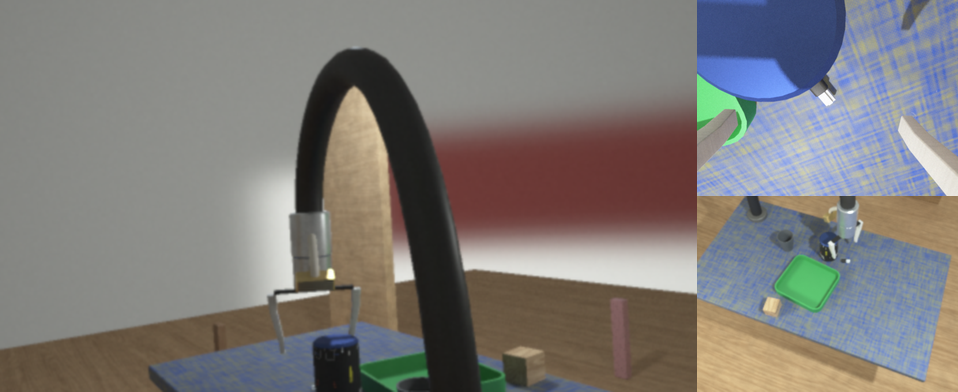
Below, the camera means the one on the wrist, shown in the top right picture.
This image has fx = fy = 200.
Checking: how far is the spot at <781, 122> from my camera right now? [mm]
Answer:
226 millimetres from the camera.
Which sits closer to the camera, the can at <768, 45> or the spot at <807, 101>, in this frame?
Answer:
Going with the can at <768, 45>.
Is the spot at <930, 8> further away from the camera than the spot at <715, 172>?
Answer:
No.
